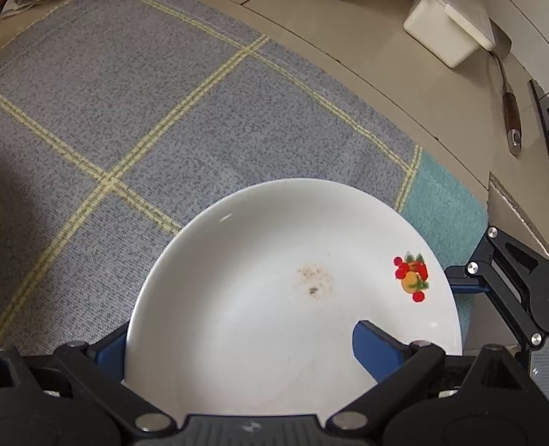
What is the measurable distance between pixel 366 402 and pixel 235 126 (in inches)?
6.91

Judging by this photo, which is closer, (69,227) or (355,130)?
(69,227)

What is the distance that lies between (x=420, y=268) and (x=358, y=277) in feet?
0.120

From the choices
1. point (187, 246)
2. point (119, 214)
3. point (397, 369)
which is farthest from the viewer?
point (119, 214)

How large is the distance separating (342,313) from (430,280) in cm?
5.5

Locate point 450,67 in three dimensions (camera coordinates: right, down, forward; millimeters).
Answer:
(232, -204, 360)

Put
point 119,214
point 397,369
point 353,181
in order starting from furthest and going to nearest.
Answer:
point 353,181 > point 119,214 > point 397,369

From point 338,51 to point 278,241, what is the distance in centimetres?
21.2

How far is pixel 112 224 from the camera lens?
0.522ft

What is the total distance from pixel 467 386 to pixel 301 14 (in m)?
0.329

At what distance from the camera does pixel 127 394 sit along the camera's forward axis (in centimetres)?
6.6

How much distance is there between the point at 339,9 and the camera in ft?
1.041

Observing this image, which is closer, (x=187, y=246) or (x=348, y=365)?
(x=187, y=246)

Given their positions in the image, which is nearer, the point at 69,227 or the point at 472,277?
the point at 69,227

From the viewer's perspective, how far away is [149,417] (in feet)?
0.192

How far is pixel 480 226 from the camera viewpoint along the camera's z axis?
0.867ft

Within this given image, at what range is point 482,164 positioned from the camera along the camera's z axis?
1.010ft

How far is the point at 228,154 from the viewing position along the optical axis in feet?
0.636

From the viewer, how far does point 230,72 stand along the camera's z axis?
0.219m

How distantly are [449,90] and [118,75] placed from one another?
1.141 feet

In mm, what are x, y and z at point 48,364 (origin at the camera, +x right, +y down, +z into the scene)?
(-67, 41, 76)

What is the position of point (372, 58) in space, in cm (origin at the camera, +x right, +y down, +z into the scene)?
(9.9, -16.4, 29.6)

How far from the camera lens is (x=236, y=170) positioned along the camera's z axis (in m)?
0.192
